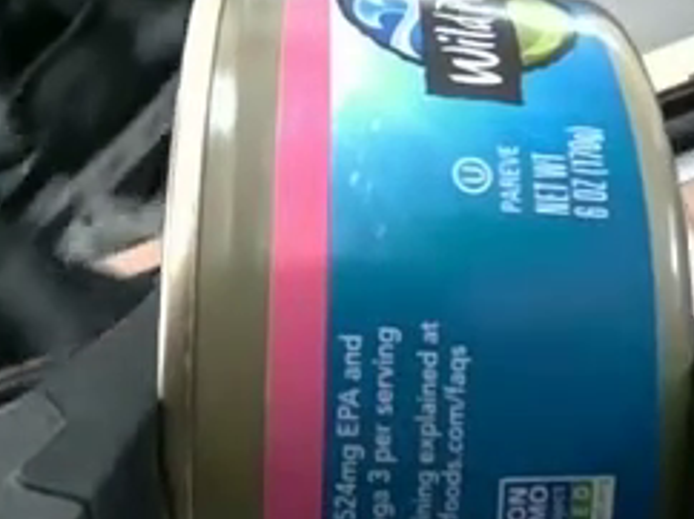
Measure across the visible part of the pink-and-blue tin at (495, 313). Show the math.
Physical size ≈ 4.7 cm
Opposite edges: (162, 313), (692, 313)
Size in the image = 692 - 162 = 530 px
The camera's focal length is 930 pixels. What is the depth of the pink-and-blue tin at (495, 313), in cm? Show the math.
Distance from the camera = focal length × physical size / size in the image = 930 × 4.7 / 530 = 8.2 cm
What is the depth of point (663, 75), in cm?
83.4
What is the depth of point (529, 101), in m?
0.090
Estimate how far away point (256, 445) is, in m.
0.079
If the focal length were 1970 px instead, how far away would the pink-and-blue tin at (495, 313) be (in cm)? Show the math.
Distance from the camera = focal length × physical size / size in the image = 1970 × 4.7 / 530 = 17.5 cm
